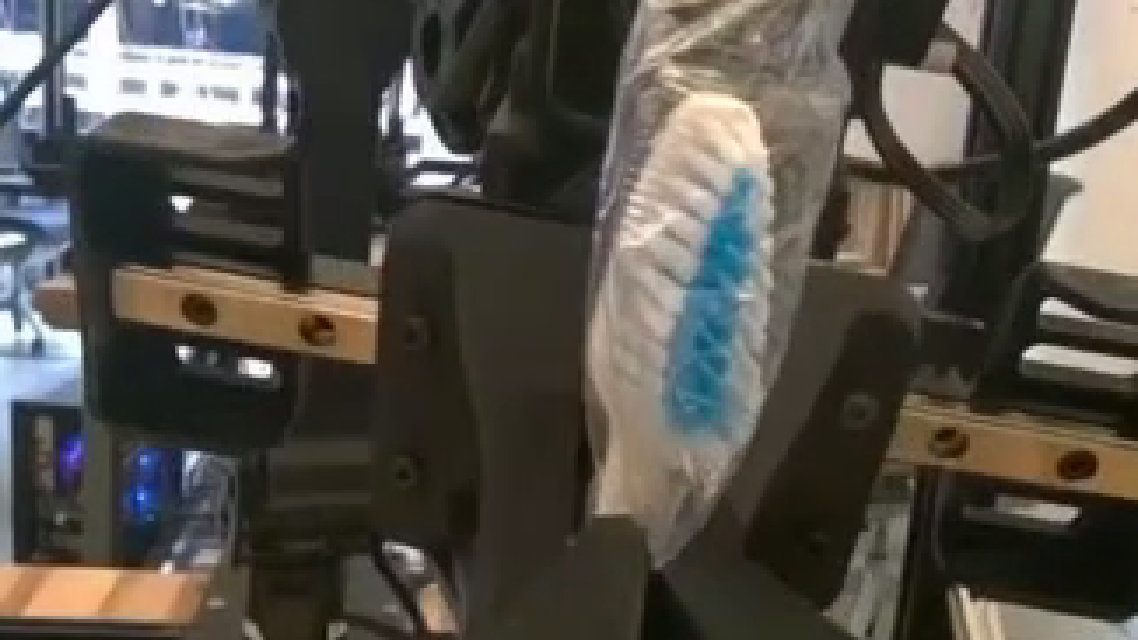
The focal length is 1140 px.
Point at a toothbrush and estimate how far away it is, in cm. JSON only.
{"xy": [681, 313], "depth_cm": 10.4}
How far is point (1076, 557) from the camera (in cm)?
19.3
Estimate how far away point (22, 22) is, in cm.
420.2
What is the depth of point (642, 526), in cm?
10.4
